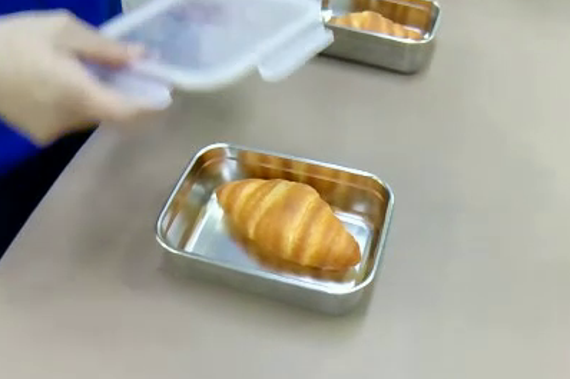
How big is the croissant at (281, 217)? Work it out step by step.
Real size: about 13.0 cm
Edges: (218, 199), (355, 240)
Size in the image = sqrt((355 - 218)^2 + (240 - 199)^2) = 143 px
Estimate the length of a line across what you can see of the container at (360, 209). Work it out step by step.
Real size: about 12.7 cm
Edges: (255, 292), (291, 158)
Size in the image = sqrt((291 - 255)^2 + (292 - 158)^2) = 139 px
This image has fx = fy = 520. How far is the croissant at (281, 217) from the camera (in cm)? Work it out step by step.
Distance = focal length * real size / size in the image = 520 * 13.0 / 143 = 47.3 cm
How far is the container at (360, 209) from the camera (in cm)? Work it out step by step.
Distance = focal length * real size / size in the image = 520 * 12.7 / 139 = 47.5 cm
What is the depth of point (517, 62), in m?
0.655
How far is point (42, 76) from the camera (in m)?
0.307
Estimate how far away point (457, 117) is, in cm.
58.0
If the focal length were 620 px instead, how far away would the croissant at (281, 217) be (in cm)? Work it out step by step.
Distance = focal length * real size / size in the image = 620 * 13.0 / 143 = 56.4 cm
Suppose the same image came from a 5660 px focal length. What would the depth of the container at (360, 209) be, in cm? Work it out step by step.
Distance = focal length * real size / size in the image = 5660 * 12.7 / 139 = 517.1 cm
